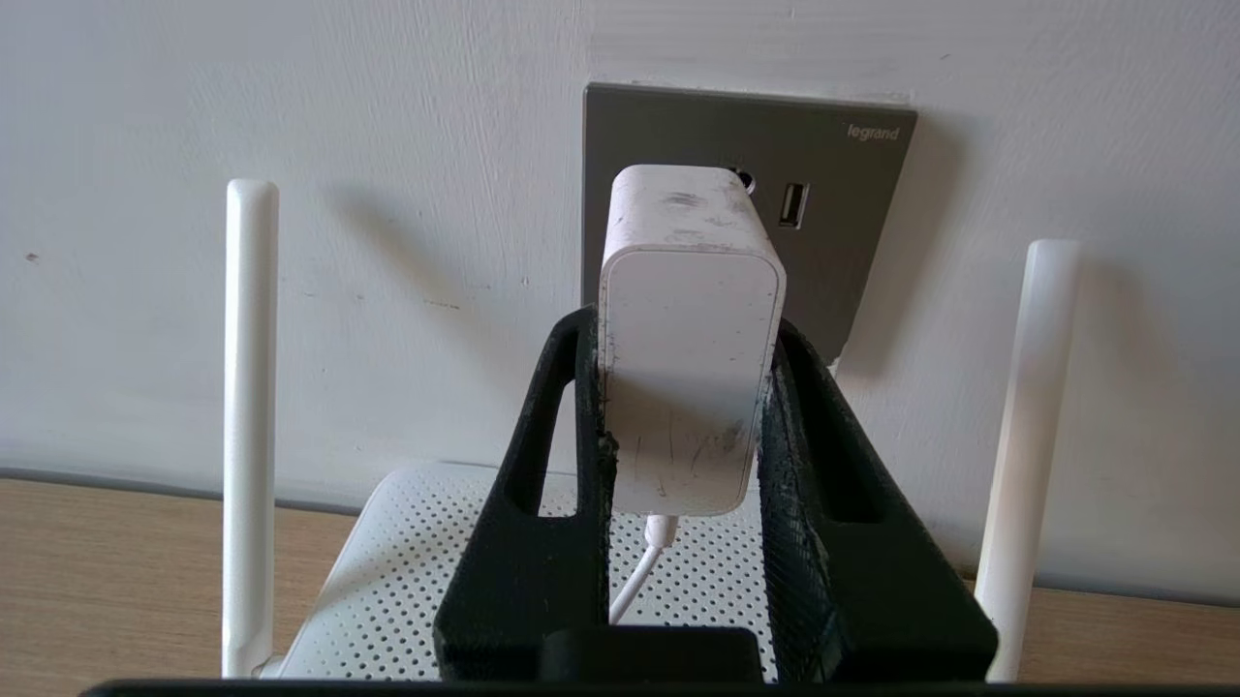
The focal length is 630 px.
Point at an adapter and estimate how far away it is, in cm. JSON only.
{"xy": [690, 339], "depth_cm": 10.5}
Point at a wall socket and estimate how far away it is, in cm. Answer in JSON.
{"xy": [852, 204], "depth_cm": 17.3}
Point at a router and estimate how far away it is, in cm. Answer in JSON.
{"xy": [407, 580], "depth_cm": 21.3}
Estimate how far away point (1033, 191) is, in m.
0.18
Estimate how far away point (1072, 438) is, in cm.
22.4
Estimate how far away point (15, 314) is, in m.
0.22
